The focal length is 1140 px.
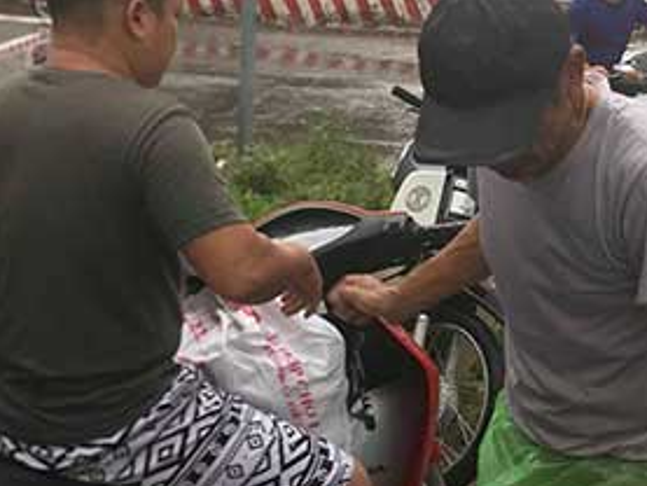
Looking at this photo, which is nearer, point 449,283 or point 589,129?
point 589,129

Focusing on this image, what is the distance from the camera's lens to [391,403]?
257 cm

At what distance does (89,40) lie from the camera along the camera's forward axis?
1.94 m

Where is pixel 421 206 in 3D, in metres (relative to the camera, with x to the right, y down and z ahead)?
(0.30, -0.11, 3.51)

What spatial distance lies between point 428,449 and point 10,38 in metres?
4.23

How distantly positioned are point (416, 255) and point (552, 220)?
3.37ft

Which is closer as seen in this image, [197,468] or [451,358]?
[197,468]

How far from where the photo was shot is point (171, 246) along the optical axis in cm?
183

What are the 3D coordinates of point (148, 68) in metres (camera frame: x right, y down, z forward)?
(-0.31, -0.31, 2.00)

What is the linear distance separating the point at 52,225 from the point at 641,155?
0.91 metres

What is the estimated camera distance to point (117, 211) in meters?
1.82

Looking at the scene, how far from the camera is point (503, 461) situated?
1996 mm

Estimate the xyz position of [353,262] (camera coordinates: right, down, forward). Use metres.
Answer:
(0.07, 0.04, 2.57)

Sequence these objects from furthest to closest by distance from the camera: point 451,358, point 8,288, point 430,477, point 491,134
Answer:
1. point 451,358
2. point 430,477
3. point 8,288
4. point 491,134

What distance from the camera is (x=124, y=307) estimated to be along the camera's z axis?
190 cm

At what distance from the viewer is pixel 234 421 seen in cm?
205

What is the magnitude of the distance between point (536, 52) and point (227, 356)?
95 cm

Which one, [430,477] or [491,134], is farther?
[430,477]

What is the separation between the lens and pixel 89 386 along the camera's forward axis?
1.91 m

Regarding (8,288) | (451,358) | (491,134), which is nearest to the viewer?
(491,134)

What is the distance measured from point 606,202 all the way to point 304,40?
1331cm

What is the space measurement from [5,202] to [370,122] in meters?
7.64

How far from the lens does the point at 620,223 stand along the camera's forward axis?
162cm
